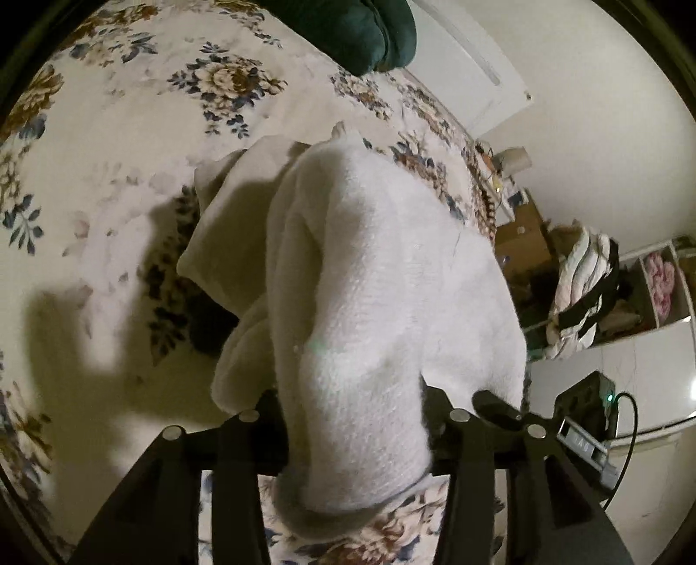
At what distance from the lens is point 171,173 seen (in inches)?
8.50

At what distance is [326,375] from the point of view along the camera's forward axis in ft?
0.236

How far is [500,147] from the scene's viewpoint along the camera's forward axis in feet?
4.210

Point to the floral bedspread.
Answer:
(108, 144)

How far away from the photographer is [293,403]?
8.0 cm

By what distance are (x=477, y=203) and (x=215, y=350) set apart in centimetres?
87.9

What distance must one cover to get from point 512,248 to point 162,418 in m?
1.841

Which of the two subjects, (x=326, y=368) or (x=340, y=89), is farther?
(x=340, y=89)

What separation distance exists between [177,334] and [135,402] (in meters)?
0.075

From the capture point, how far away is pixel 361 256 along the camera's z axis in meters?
0.083

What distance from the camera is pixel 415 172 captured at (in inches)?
22.27

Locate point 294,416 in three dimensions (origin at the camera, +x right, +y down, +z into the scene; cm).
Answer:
(-1.9, 3.8, 7.8)

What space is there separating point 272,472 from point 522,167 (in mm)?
1848

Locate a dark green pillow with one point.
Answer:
(357, 31)

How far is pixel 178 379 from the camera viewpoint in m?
0.188

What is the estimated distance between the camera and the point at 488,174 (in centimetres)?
121.0

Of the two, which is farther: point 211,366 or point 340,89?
point 340,89

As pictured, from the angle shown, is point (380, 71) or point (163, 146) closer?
point (163, 146)

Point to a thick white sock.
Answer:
[370,313]

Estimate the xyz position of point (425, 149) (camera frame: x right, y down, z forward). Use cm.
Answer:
(20.2, -41.4, 65.4)
